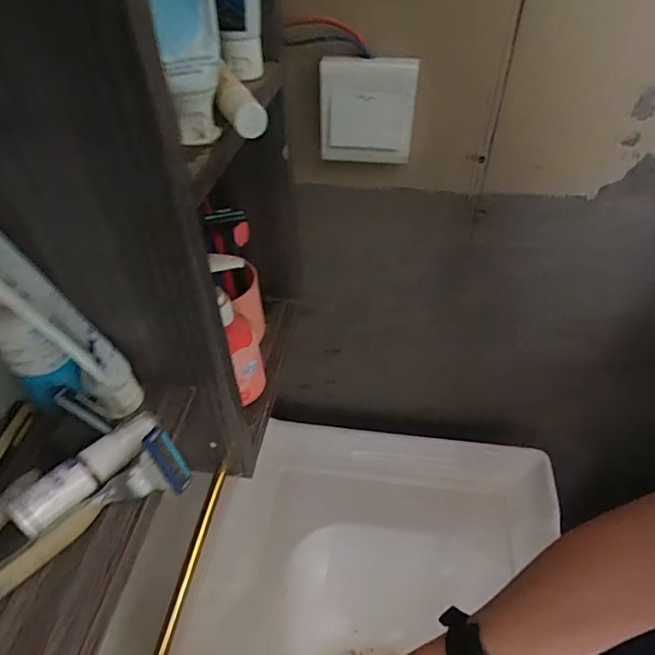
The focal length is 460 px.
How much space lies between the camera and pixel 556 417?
0.74 m

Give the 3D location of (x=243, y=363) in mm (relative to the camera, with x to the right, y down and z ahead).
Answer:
(-67, 30, 372)

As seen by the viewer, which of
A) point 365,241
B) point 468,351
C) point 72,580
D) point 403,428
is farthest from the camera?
point 403,428

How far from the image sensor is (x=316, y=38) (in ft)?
1.40

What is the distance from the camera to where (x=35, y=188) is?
214 millimetres

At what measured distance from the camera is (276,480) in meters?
0.69

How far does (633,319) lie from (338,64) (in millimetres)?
471

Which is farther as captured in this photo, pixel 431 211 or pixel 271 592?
pixel 271 592

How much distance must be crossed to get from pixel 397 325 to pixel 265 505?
0.33 metres

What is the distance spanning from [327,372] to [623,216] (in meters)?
0.43

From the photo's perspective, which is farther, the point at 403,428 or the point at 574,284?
the point at 403,428

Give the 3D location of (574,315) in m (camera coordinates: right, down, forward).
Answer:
(0.320, -0.014, 0.606)

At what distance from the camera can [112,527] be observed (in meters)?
0.23

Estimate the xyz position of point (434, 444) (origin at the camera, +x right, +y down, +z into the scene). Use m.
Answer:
(0.168, 0.184, 0.712)

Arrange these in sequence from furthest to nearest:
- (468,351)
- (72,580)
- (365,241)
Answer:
(468,351) → (365,241) → (72,580)

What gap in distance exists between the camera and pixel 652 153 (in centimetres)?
46.5

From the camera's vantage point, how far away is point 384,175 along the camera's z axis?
1.633 ft

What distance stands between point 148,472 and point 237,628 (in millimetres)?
456

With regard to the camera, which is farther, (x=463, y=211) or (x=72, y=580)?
(x=463, y=211)

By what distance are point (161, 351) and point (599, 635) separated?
1.258ft

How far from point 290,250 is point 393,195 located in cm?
14.1

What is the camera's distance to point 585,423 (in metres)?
0.74

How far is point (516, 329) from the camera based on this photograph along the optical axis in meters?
0.63
